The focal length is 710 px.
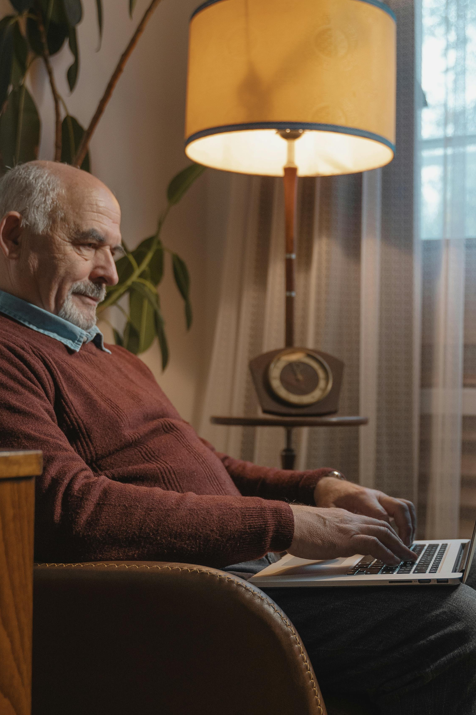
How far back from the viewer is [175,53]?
2521 mm

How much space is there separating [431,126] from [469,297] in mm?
507

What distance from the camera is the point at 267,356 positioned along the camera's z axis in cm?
182

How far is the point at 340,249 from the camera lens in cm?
221

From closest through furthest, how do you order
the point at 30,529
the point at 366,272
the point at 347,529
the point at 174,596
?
the point at 30,529 < the point at 174,596 < the point at 347,529 < the point at 366,272

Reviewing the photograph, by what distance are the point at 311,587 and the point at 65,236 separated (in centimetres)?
70

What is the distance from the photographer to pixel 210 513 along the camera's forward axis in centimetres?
91

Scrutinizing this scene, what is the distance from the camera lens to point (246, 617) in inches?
30.6

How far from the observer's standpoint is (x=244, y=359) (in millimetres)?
2326

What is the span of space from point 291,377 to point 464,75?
0.99m

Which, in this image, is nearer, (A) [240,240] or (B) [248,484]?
(B) [248,484]

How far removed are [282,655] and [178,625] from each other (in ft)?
0.39

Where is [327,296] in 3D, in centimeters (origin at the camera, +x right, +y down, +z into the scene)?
(28, -19, 220)

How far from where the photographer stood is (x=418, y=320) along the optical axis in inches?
81.5

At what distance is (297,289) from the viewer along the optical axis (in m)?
2.27

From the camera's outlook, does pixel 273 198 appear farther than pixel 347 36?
Yes

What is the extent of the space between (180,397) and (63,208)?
4.45 feet

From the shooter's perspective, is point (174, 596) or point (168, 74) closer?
point (174, 596)

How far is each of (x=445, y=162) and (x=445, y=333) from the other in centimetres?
48

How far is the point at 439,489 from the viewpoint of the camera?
6.58ft

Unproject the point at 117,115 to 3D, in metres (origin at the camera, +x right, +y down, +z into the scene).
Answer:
(-0.38, -0.76, 2.25)

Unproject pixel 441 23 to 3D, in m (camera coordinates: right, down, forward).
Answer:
(0.58, -0.95, 2.04)

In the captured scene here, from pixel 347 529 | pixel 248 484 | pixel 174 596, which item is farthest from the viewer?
pixel 248 484
